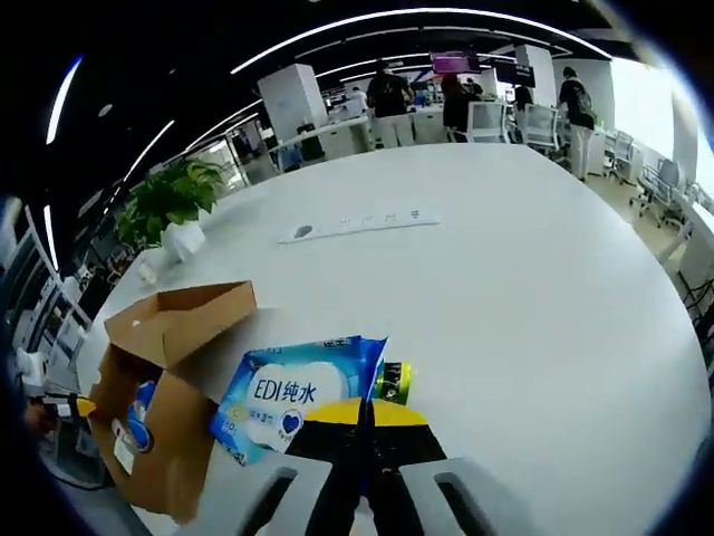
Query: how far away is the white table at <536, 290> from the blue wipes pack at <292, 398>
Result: Around 27.0cm
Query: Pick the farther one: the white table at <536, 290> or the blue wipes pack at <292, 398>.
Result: The white table
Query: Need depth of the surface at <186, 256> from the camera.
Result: Around 57.2cm
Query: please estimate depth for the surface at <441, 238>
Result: Around 33.4cm
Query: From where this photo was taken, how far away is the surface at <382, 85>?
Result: Around 181.7cm
